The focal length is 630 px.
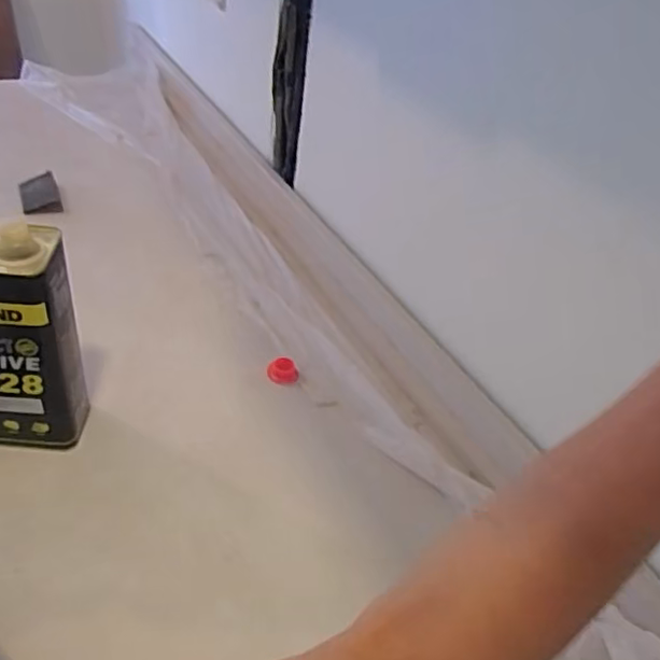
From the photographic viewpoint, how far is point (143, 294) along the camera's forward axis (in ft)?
3.169

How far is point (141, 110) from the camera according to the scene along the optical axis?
5.073 feet

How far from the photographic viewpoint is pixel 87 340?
0.866 m

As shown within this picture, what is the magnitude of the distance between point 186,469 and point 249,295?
1.149 ft

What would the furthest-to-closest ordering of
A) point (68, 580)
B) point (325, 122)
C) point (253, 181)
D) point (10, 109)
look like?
point (10, 109)
point (253, 181)
point (325, 122)
point (68, 580)

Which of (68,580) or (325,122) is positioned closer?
(68,580)

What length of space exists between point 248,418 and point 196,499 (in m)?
0.139

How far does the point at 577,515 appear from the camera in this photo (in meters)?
0.258

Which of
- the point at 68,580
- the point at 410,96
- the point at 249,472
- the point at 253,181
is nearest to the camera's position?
the point at 68,580

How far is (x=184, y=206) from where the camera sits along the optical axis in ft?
3.900

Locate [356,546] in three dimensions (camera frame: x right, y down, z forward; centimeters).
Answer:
(2.9, 23.4, 66.1)

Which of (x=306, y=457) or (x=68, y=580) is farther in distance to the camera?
(x=306, y=457)

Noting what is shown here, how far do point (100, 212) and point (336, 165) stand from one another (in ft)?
1.416

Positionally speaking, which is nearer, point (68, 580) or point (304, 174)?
point (68, 580)

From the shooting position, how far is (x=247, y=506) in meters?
0.702

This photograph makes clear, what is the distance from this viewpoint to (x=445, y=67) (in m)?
0.923

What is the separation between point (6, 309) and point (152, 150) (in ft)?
2.843

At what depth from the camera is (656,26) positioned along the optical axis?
2.599 feet

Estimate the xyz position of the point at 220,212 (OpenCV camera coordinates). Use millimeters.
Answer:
(-206, -214, 1179)

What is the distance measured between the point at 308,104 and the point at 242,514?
701 millimetres

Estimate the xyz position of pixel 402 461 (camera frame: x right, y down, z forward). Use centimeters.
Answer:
(8.6, 15.9, 75.1)

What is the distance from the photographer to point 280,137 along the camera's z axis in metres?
1.152

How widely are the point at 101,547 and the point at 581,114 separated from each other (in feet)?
2.624
